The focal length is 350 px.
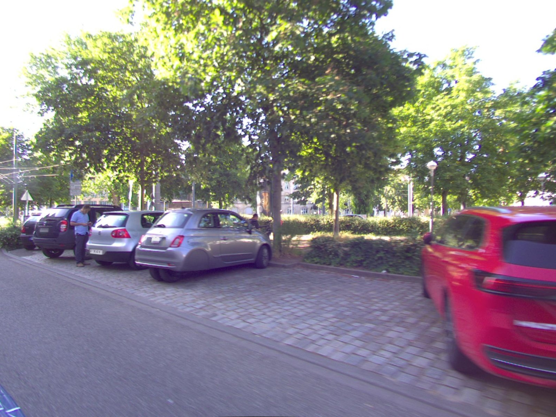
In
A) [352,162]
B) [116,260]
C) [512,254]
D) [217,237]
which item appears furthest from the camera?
[352,162]

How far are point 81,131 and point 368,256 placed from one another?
10.6 meters

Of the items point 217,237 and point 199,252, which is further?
point 217,237

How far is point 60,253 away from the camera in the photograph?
1101cm

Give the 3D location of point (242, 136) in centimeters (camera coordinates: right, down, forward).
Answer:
(-129, -253, 1250)

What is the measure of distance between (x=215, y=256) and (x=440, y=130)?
2086 cm

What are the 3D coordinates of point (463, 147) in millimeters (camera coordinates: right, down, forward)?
(12371, -3933, 23841)

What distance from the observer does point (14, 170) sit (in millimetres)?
40205

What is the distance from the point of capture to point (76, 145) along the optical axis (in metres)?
11.8

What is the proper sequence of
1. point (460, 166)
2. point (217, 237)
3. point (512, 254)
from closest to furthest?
point (512, 254)
point (217, 237)
point (460, 166)

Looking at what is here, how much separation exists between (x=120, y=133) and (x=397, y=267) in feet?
33.8

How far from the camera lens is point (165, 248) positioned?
21.7ft

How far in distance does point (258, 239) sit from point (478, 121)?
21440mm

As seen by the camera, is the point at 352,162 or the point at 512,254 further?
the point at 352,162

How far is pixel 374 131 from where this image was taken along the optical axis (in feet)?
30.6

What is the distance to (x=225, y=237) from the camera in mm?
7476

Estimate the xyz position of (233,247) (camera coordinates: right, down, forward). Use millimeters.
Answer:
(-989, 829, 7567)

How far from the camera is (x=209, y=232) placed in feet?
23.6

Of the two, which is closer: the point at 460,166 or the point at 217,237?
the point at 217,237

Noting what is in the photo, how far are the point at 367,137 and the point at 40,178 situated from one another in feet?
176

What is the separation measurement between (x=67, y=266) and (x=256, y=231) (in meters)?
5.43

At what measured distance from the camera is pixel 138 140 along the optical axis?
525 inches

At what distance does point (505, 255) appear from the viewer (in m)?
2.59
